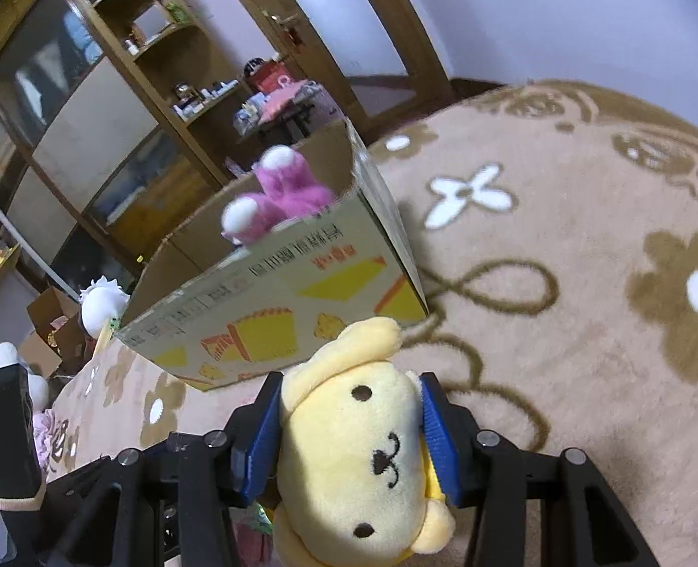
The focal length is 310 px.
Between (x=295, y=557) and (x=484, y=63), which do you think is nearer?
(x=295, y=557)

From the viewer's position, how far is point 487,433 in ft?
0.236

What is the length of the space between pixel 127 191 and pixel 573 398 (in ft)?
5.712

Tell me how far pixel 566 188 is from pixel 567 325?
129 millimetres

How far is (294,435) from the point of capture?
0.088 m

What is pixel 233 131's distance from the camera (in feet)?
4.379

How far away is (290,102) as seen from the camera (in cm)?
101.4

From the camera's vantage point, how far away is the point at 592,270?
0.153 m

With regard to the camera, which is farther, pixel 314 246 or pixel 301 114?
pixel 301 114

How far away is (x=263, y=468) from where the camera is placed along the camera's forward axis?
7.2cm

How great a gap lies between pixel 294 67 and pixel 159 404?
72.75 inches

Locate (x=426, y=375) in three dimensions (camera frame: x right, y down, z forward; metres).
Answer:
(0.028, 0.033, 0.107)

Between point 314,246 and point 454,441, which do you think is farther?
point 314,246

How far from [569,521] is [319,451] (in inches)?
2.86

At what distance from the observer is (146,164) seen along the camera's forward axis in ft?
3.897

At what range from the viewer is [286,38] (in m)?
1.354

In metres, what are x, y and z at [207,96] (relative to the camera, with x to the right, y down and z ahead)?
(-0.678, -0.909, 1.176)

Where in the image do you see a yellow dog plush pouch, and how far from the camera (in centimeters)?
(353,449), 8.2 centimeters
